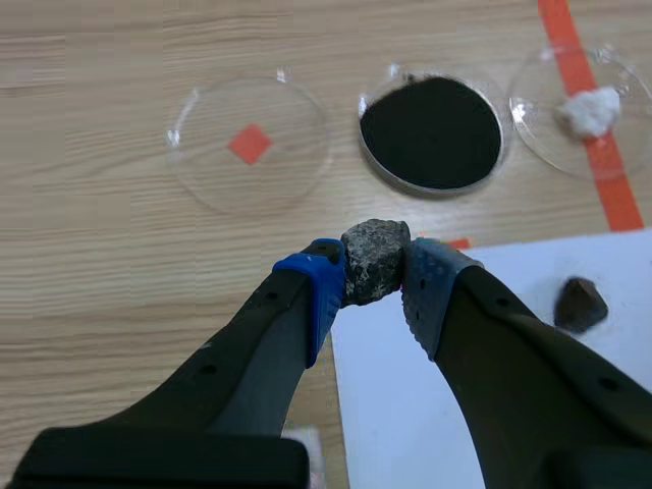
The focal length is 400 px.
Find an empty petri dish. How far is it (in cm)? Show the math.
Location: (247, 146)
Edges: (171, 161), (328, 130)
Apparent size = √((328 − 171)² + (161 − 130)²) = 160 px
Actual size ≈ 9.0 cm
Depth = focal length × actual size / apparent size = 400 × 9.0 / 160 = 22.5 cm
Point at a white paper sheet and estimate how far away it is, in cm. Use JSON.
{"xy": [408, 408], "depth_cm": 18.9}
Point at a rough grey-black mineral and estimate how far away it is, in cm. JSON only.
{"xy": [376, 260], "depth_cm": 14.0}
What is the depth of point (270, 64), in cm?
24.2
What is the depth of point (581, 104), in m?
0.224
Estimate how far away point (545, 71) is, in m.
0.244
